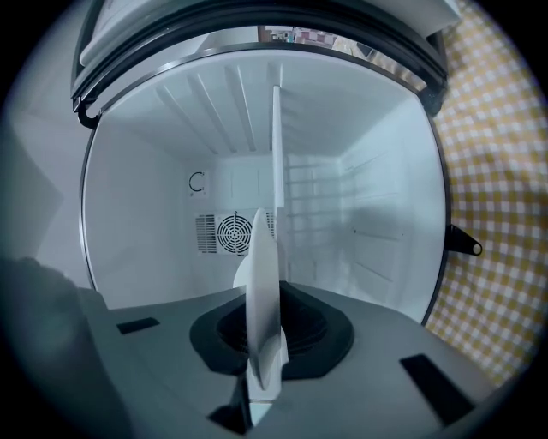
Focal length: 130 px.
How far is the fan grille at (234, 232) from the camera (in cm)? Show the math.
Real size: about 8.6 cm
Edge pixels: (234, 213), (234, 253)
Apparent size = 253 - 213 = 40 px
Depth = focal length * real size / apparent size = 130 * 8.6 / 40 = 27.9 cm
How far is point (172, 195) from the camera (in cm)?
22.8
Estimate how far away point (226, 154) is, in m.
0.249
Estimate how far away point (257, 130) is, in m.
0.179
